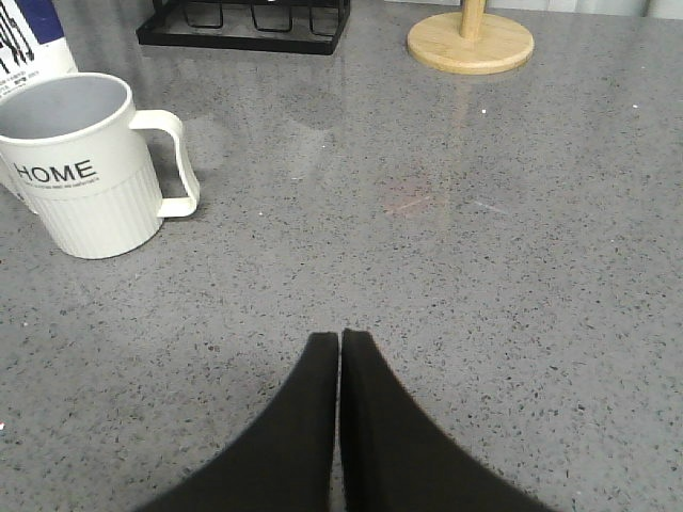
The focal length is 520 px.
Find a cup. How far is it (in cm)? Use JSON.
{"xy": [75, 152], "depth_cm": 29.7}
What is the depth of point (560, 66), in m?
0.539
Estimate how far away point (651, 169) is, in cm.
41.6
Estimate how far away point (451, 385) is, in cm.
28.3
